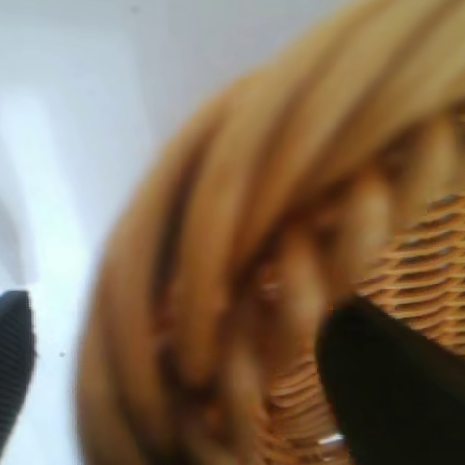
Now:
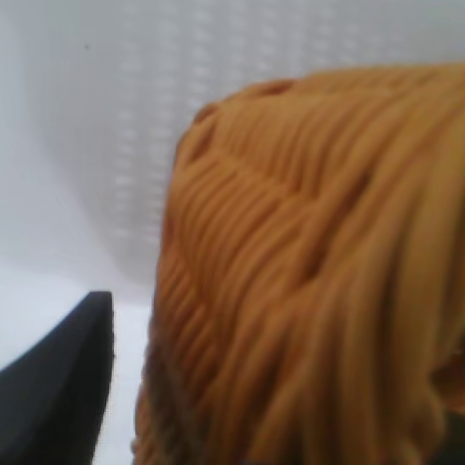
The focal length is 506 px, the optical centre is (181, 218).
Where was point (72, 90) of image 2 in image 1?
out of view
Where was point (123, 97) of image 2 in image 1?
out of view
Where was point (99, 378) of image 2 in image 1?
on the gripper
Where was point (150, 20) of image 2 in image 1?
out of view
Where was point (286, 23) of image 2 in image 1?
out of view
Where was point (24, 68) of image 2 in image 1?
out of view
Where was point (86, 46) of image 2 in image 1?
out of view
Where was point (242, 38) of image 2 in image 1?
out of view
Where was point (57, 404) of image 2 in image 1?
on the gripper
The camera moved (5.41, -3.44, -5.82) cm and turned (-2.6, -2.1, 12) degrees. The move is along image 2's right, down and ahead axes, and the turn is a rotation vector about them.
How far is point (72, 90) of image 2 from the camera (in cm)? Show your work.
In image 1: out of view, so can't triangulate
Depth by eye ≈ 16.8 cm
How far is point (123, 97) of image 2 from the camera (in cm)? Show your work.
In image 1: out of view, so can't triangulate
Depth by eye ≈ 17.4 cm
